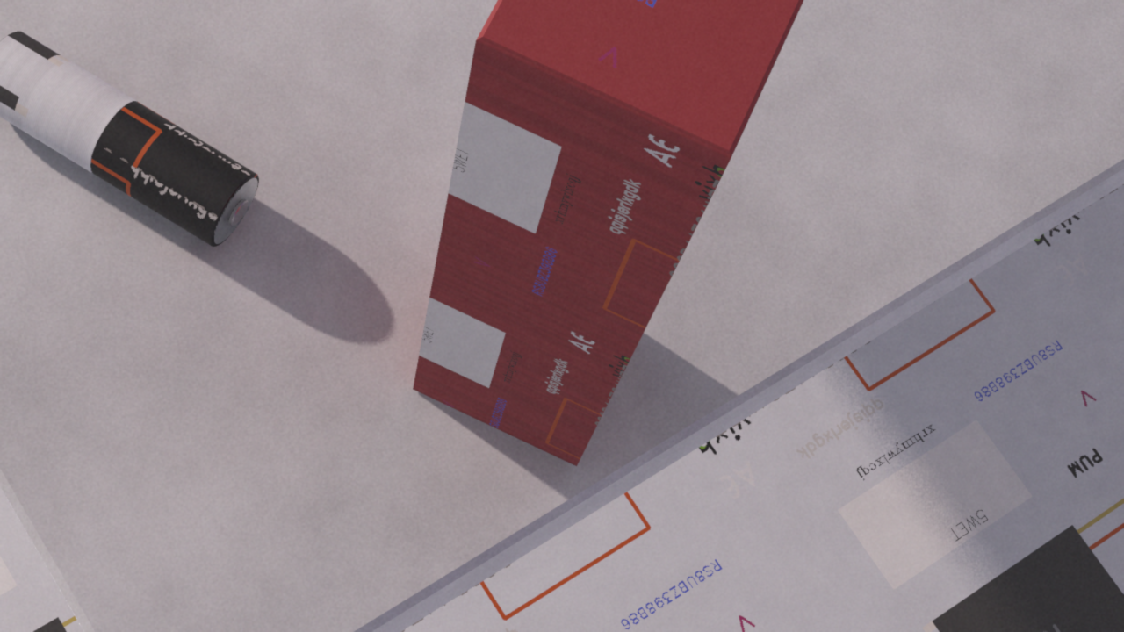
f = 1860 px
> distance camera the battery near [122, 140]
45 centimetres from the camera.
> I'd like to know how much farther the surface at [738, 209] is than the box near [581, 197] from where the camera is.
Around 16 centimetres deeper.
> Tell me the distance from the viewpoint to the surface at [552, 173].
Its depth is about 32 centimetres.
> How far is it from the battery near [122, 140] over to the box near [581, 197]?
They're about 17 centimetres apart.
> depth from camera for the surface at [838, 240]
About 49 centimetres from the camera.
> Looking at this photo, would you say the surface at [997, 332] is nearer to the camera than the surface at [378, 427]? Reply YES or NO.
NO
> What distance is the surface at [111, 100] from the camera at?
It's 45 centimetres away.
